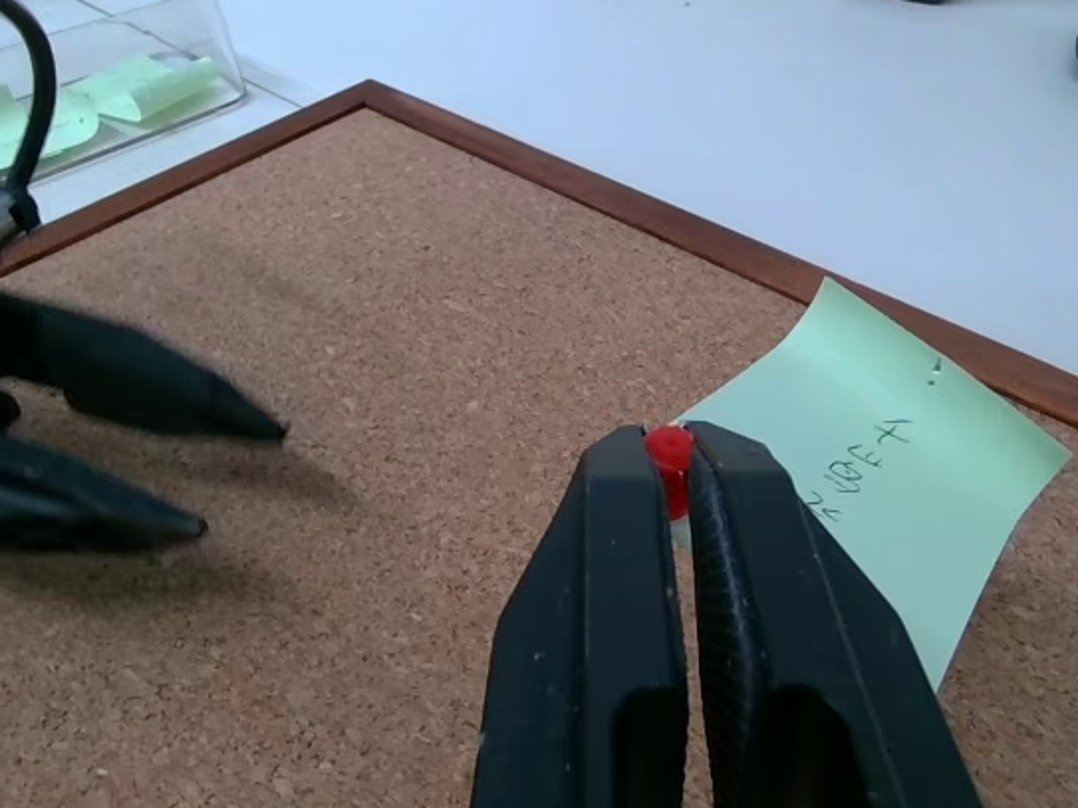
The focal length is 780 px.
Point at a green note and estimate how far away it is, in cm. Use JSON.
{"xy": [884, 463], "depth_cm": 14.3}
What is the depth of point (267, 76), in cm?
40.6
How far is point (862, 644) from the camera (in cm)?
6.3
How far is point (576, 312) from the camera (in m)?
0.251
